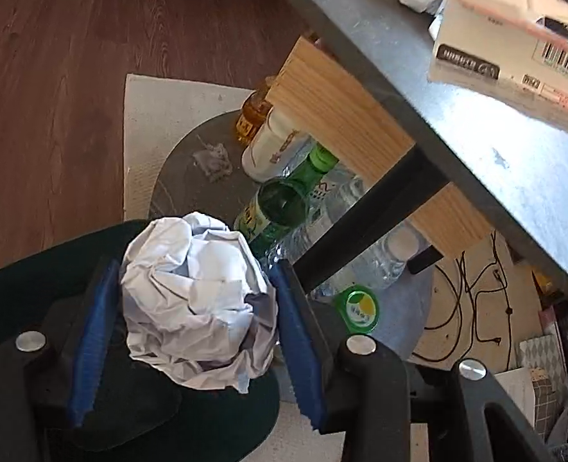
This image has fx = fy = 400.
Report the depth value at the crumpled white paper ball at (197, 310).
9.8 centimeters
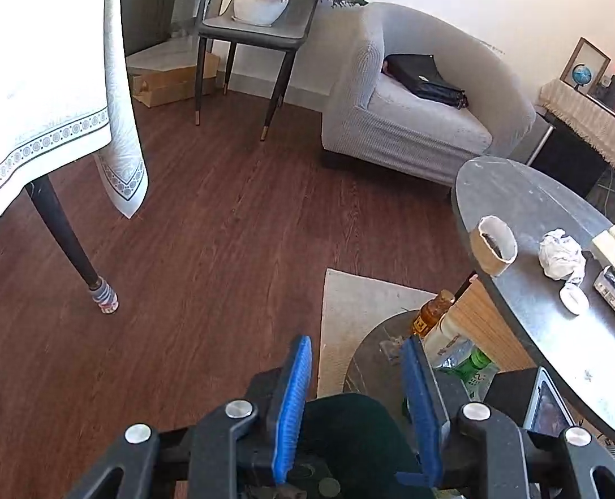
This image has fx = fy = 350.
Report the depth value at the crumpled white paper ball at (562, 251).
25.0 centimeters
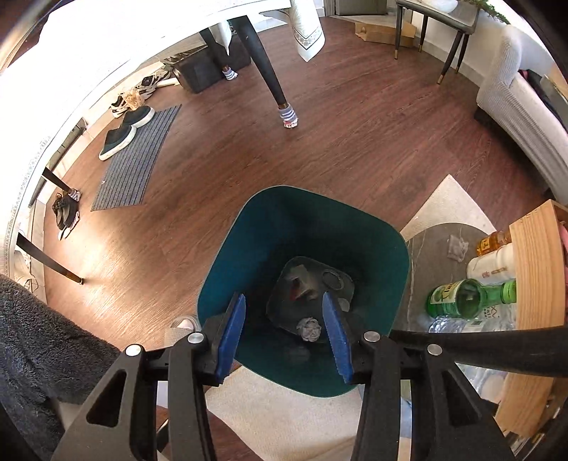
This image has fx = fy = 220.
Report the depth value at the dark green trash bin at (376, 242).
28.3 centimeters
